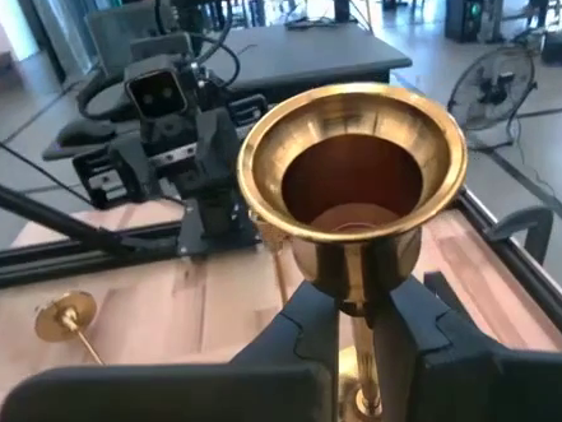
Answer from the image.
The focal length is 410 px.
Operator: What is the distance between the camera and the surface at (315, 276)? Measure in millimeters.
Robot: 81 mm.
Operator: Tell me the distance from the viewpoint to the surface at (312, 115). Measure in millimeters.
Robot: 89 mm.
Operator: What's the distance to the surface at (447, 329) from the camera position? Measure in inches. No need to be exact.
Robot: 3 in.
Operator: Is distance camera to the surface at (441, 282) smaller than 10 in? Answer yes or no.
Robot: No.
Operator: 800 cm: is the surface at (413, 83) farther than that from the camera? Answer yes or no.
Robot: No.
